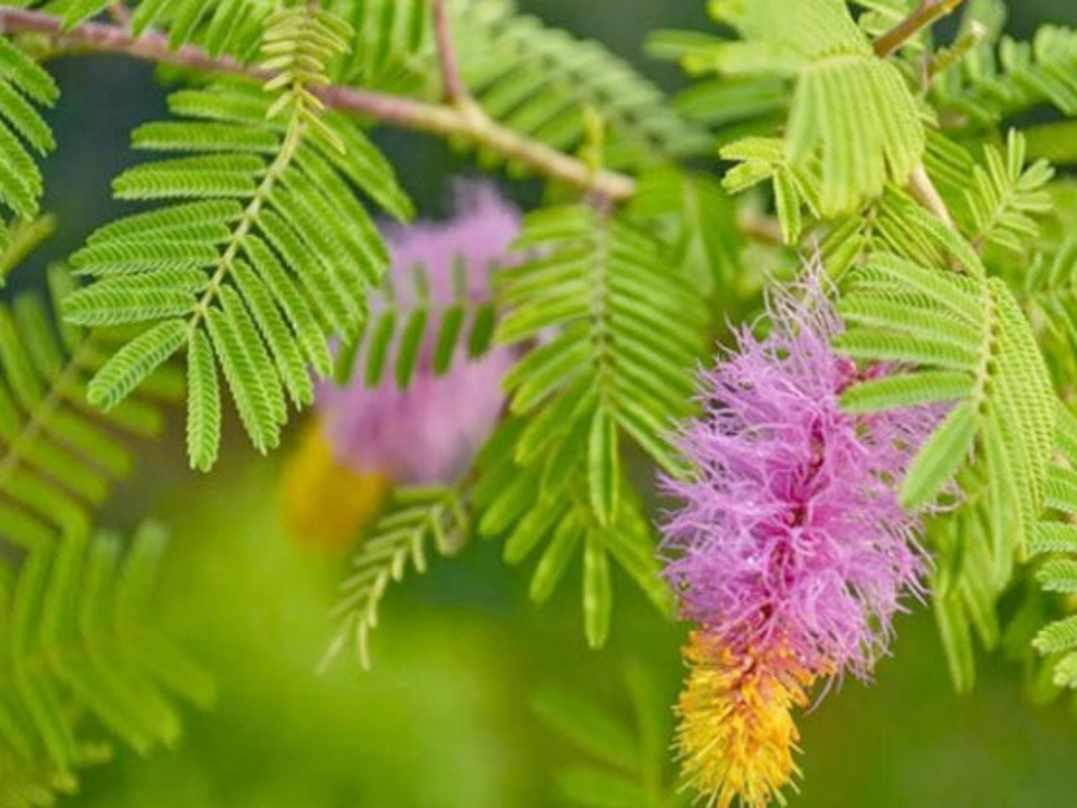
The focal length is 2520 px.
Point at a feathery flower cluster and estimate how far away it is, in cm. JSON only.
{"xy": [783, 545], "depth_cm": 28.7}
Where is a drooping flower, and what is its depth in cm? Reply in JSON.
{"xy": [418, 410], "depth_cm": 44.5}
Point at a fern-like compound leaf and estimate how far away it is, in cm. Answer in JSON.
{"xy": [243, 241], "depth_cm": 30.8}
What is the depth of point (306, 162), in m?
0.318
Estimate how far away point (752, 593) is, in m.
0.286
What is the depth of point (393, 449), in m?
0.453
